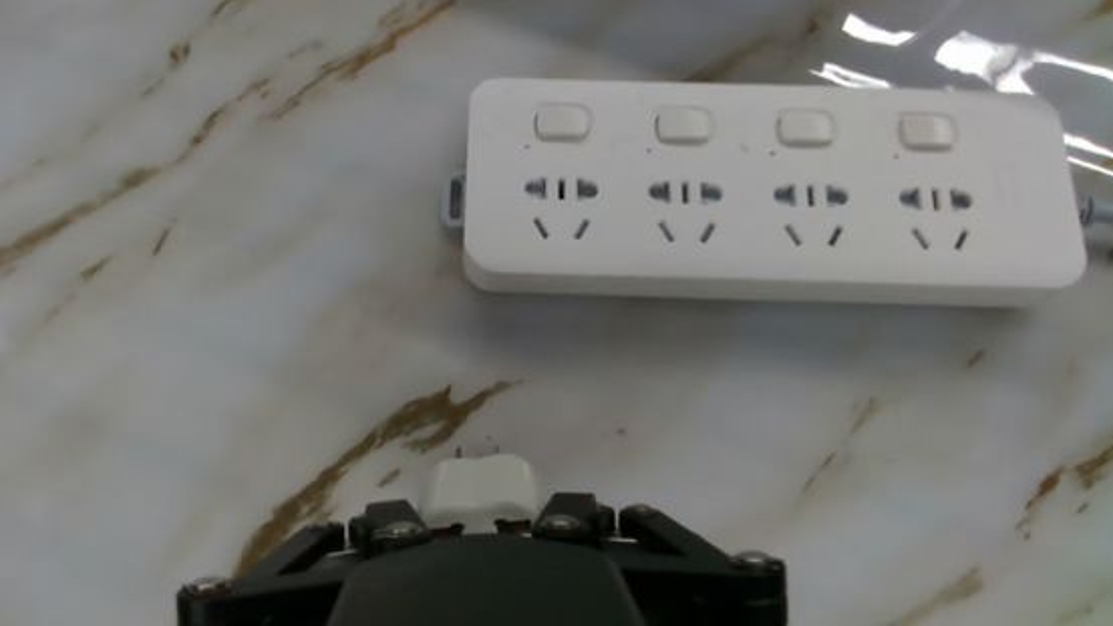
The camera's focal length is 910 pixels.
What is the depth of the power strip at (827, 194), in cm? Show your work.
Physical size: about 20.6 cm
Endpoints: (467, 184), (1075, 201)
Size in pixels = sqrt((1075 - 467)^2 + (201 - 184)^2) = 608 px
Distance = focal length * physical size / size in pixels = 910 * 20.6 / 608 = 30.8 cm
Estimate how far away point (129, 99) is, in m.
0.347
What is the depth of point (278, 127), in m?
0.344
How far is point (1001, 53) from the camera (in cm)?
36.0
